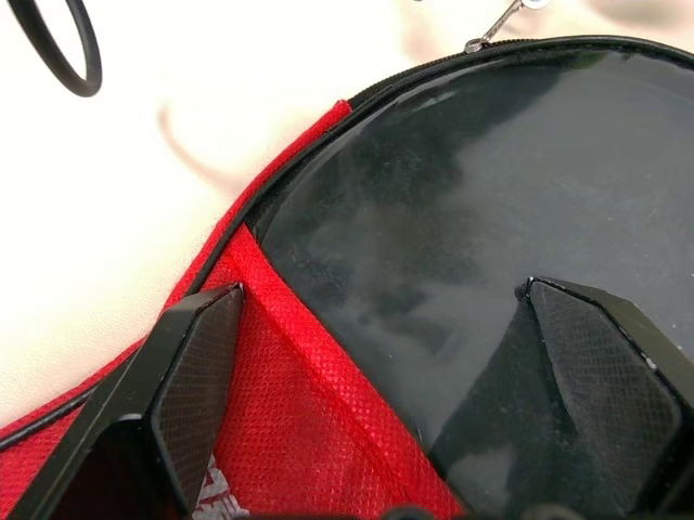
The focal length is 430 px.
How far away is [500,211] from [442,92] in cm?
4.2

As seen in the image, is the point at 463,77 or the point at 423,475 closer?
the point at 423,475

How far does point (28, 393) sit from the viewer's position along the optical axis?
0.350 feet

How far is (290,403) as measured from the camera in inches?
3.65

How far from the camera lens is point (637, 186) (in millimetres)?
119

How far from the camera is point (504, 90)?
0.128 m

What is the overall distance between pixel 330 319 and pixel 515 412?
4.7cm

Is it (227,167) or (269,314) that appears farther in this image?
(227,167)

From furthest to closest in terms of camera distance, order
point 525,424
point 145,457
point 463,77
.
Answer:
point 463,77 → point 525,424 → point 145,457

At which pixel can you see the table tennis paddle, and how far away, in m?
(455, 217), 0.115 m

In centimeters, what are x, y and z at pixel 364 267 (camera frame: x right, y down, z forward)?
(0.6, 0.2, 10.9)

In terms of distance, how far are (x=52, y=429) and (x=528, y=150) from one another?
0.458ft

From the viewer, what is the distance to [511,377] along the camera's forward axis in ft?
0.322

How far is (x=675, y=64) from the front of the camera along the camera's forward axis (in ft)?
0.434

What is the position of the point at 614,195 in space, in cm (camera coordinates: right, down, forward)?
(7.6, -1.8, 11.8)

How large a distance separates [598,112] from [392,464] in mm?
117

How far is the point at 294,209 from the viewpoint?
11.3 cm

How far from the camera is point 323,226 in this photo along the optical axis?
0.369ft
